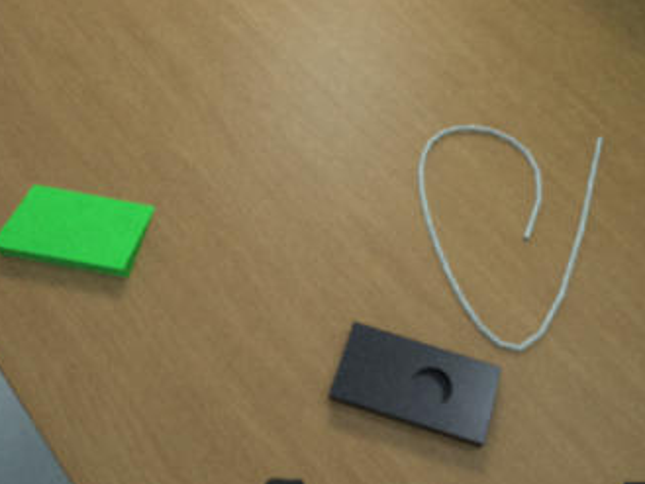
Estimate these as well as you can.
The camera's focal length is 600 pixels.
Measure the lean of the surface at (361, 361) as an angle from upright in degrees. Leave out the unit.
90
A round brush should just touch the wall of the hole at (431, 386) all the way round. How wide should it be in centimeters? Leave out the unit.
2.7
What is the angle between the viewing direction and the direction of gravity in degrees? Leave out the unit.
29
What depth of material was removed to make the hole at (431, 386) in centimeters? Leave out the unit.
1.2
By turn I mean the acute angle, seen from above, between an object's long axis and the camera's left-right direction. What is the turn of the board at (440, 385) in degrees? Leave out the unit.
19
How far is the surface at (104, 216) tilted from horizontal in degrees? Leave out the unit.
13
